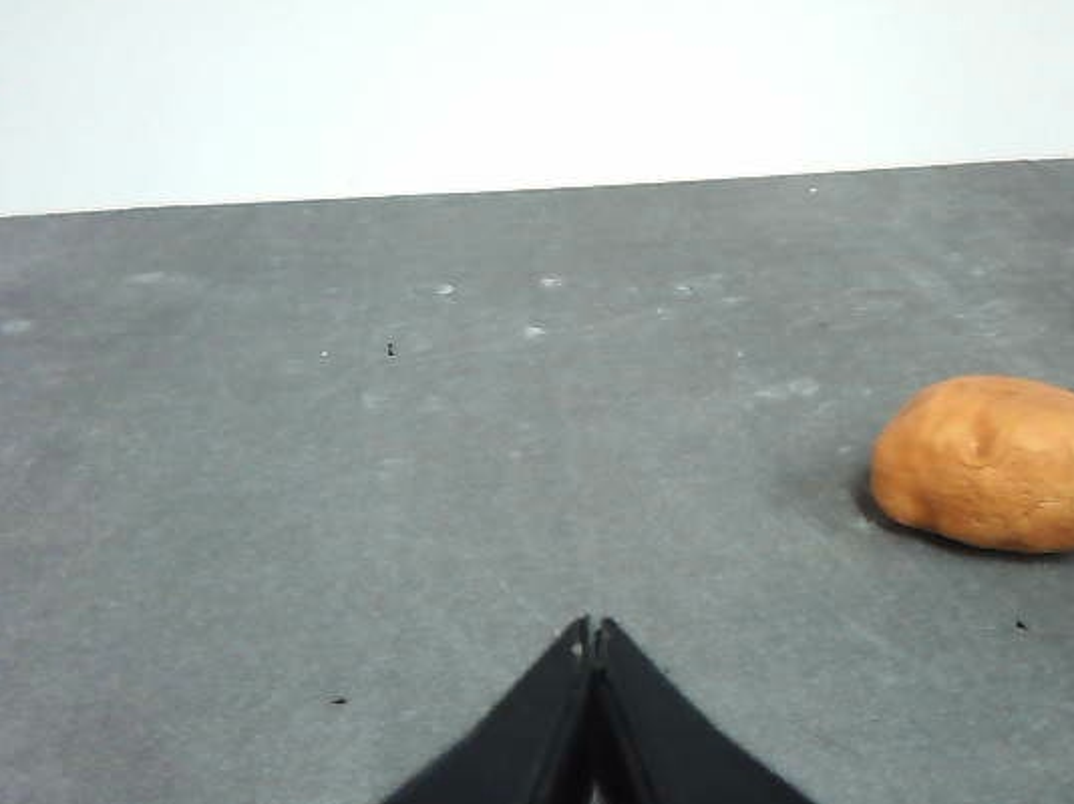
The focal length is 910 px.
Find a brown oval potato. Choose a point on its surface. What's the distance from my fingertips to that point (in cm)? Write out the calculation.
Where the fingertips would meet: at (592, 650), depth: about 13.3 cm
Brown oval potato: at (990, 463), depth: about 30.3 cm
Ahead = object depth - fingertip depth = 30.3 - 13.3 = 17.0 cm
Right of the fingertips: about 13.1 cm
Down from the fingertips: about -2.8 cm
Total distance = sqrt(ahead^2 + right^2 + down^2) = sqrt(17.0^2 + 13.1^2 + (-2.8)^2) = 21.6 cm
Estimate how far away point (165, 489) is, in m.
0.372
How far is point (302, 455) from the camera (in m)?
0.393
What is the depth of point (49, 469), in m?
0.386
